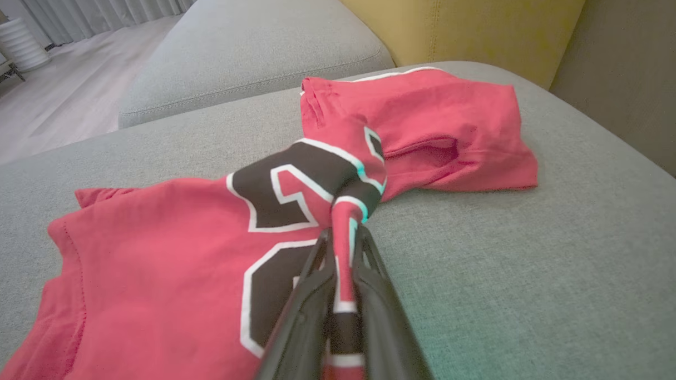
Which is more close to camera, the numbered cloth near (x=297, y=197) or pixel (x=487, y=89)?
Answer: The numbered cloth near (x=297, y=197)
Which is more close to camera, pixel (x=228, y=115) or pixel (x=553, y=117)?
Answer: Pixel (x=553, y=117)
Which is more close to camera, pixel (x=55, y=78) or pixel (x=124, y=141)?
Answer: Pixel (x=124, y=141)
